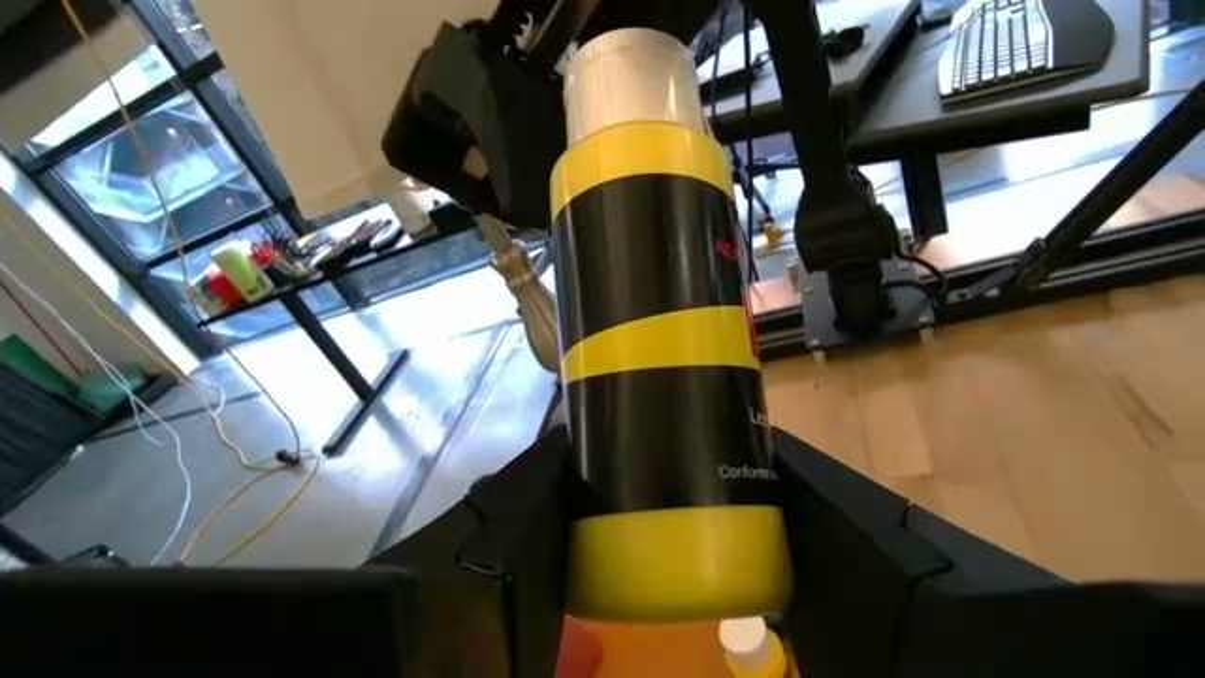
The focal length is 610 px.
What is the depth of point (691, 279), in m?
0.093
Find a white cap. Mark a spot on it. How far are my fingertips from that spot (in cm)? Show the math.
Where the fingertips would meet: at (664, 451), depth ≈ 11.0 cm
White cap: at (629, 74), depth ≈ 10.8 cm
Forward = object depth - fingertip depth = 10.8 - 11.0 = -0.2 cm
Right of the fingertips ≈ -0.6 cm
Down from the fingertips ≈ -6.7 cm
Straight-line distance = √(forward² + right² + down²) = √((-0.2)² + (-0.6)² + (-6.7)²) = 6.7 cm
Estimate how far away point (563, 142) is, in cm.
16.8
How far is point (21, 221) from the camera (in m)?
3.720
